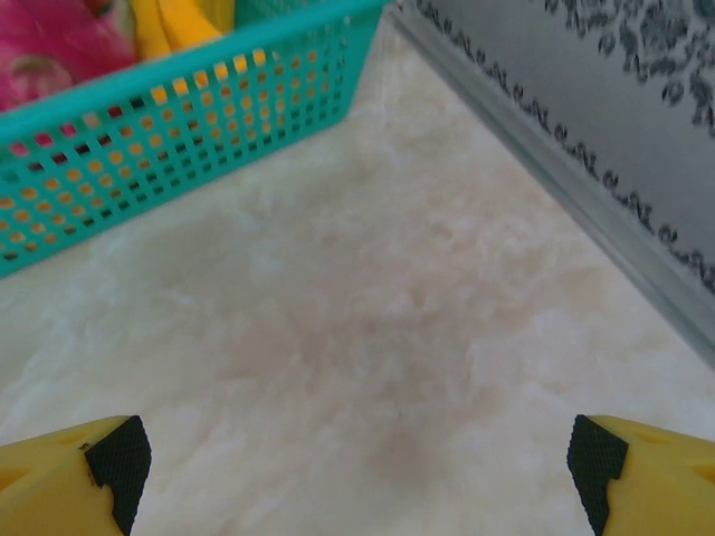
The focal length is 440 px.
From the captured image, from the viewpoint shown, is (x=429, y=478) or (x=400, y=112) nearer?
(x=429, y=478)

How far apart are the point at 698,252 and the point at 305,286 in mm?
267

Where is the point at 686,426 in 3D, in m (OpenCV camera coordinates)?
(0.159, 0.074, 0.210)

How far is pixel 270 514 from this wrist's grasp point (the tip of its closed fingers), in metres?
0.127

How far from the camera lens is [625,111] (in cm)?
30.8

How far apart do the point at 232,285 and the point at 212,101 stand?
10.0 centimetres

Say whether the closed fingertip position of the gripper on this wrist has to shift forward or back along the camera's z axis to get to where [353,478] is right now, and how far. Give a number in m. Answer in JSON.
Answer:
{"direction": "forward", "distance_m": 0.106}

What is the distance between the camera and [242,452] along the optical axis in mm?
205

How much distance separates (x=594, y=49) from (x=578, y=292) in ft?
0.616

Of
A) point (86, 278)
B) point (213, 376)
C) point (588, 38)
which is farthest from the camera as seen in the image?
point (588, 38)

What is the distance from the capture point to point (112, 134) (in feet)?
0.678

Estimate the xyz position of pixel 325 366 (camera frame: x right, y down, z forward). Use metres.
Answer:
(-0.017, 0.049, 0.227)

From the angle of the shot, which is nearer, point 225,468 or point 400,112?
point 225,468

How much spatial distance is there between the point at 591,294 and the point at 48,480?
25.7 cm

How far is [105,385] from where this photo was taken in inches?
8.71

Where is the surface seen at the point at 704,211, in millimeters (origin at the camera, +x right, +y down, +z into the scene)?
(226, -40, 283)

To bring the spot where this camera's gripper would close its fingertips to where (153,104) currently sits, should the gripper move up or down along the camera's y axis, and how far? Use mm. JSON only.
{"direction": "up", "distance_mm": 115}

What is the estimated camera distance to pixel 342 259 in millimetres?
261

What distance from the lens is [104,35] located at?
25.0cm

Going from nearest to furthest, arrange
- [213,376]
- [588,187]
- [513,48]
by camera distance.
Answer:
[213,376], [588,187], [513,48]

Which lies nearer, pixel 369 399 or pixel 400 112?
pixel 369 399

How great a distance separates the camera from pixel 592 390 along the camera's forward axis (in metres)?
0.220

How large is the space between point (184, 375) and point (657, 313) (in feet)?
0.847

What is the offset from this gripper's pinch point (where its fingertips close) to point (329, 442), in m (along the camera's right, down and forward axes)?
(-0.014, 0.045, 0.114)

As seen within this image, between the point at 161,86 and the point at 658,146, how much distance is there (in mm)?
310

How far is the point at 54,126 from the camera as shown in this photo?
176 mm

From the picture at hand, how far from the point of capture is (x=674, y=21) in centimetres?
25.9
